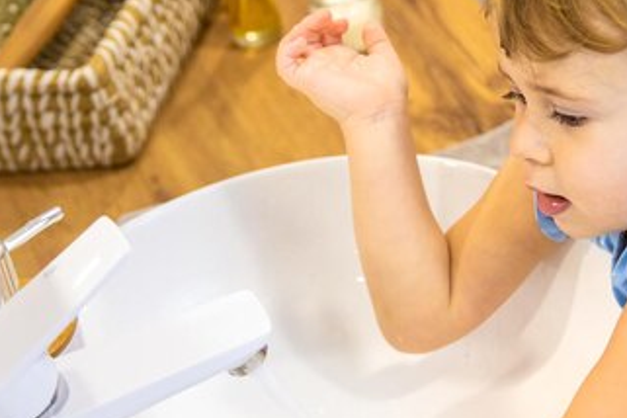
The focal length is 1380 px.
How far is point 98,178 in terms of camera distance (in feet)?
4.21

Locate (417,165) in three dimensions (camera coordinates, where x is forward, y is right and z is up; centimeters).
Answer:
(103, 8, 3)

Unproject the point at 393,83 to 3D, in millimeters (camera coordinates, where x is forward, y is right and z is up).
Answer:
(1017, 59, 92)

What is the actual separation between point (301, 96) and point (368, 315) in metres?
0.33

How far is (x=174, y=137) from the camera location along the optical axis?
1.31 m

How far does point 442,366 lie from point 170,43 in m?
0.46

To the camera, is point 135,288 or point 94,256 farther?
point 135,288

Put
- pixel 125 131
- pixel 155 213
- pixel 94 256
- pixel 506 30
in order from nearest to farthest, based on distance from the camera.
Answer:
pixel 94 256
pixel 506 30
pixel 155 213
pixel 125 131

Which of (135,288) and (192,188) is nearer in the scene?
(135,288)

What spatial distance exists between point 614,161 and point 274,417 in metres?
0.32

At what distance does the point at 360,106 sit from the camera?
1013 mm

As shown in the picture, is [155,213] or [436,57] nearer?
[155,213]

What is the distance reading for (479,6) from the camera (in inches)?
55.6

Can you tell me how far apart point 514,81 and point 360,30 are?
0.29 meters

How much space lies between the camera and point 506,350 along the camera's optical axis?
3.31ft

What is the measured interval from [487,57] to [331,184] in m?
0.35

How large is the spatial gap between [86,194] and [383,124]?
369 millimetres

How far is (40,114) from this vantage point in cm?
123

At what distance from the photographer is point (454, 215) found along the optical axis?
1.06 meters

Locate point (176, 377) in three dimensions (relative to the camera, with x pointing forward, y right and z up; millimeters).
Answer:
(696, -69, -85)

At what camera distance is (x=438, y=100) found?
4.28 feet

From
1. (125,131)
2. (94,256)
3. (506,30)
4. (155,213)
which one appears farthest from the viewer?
(125,131)

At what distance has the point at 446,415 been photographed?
1002mm
